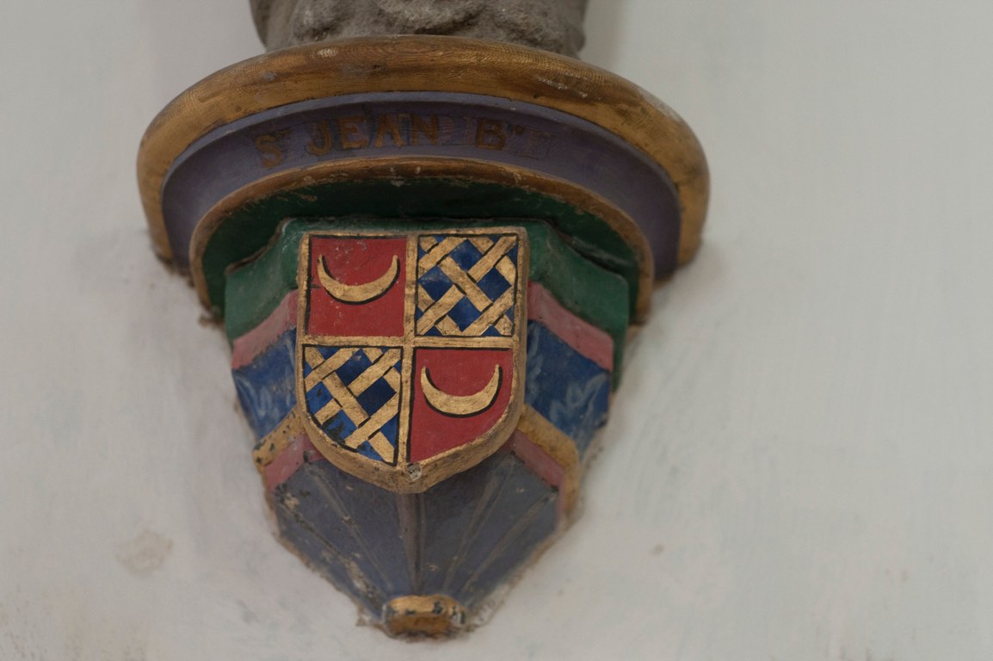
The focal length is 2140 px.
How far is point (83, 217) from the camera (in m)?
1.69
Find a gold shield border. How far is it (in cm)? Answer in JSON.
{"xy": [408, 343], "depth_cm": 143.2}
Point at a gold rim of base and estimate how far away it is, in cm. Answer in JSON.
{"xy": [424, 76], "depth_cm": 139.9}
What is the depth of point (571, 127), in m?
1.45
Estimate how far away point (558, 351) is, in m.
1.50
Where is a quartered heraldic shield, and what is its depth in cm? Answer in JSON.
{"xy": [411, 349], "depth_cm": 142.9}
